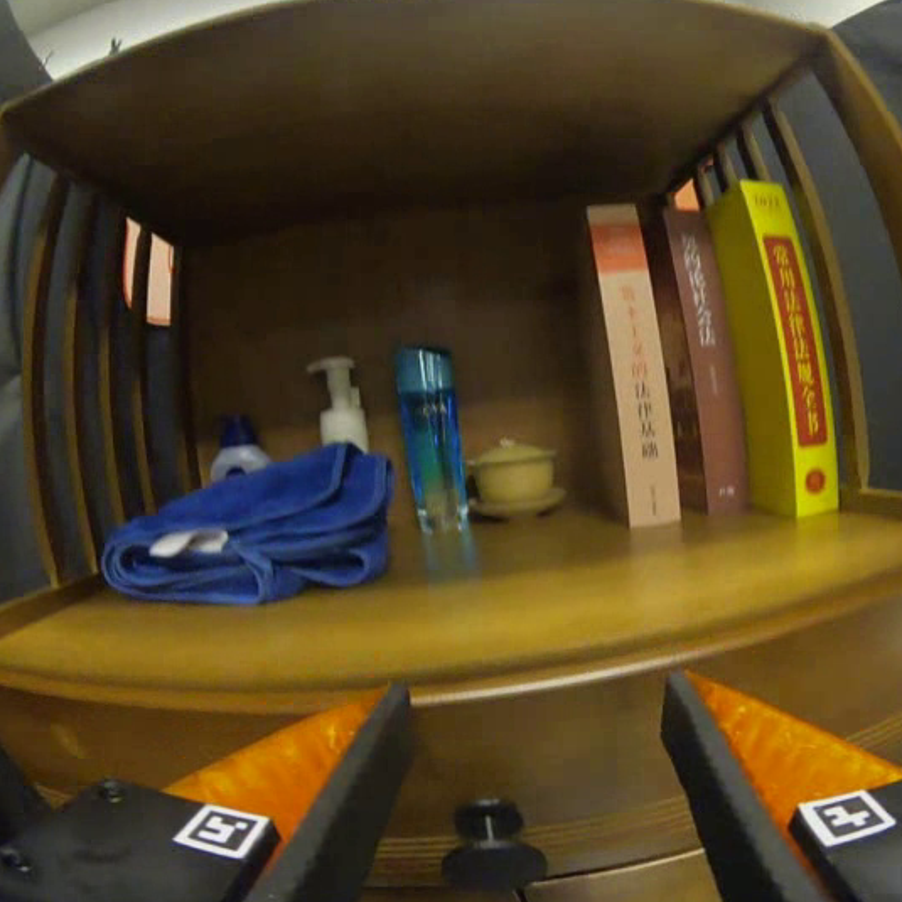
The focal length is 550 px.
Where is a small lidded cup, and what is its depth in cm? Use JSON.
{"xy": [513, 477], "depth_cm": 46.2}
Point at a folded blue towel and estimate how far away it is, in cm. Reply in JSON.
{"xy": [257, 530], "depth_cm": 29.1}
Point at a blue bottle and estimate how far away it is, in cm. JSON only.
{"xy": [430, 435], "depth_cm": 47.7}
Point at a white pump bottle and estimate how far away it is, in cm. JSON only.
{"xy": [341, 407], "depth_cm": 48.6}
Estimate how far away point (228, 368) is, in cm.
49.7
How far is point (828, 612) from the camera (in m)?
0.195
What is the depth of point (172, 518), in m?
0.297
